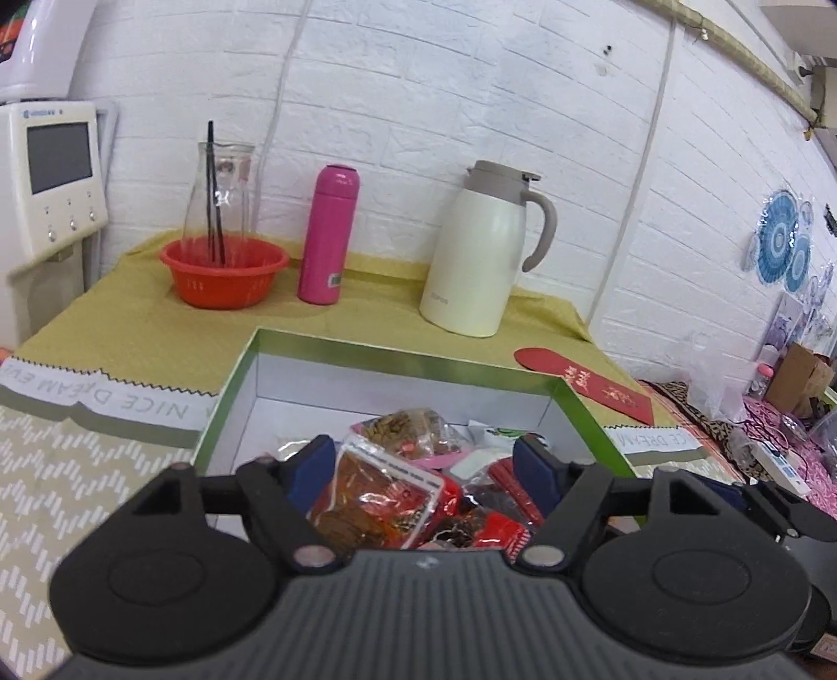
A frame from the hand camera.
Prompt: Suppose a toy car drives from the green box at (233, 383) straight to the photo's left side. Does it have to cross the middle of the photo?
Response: No.

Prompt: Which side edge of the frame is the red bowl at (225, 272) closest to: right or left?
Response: Left.

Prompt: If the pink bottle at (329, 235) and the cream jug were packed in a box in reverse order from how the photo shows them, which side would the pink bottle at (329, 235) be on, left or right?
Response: Right.

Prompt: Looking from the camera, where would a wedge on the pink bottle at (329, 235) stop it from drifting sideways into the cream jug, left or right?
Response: Right.

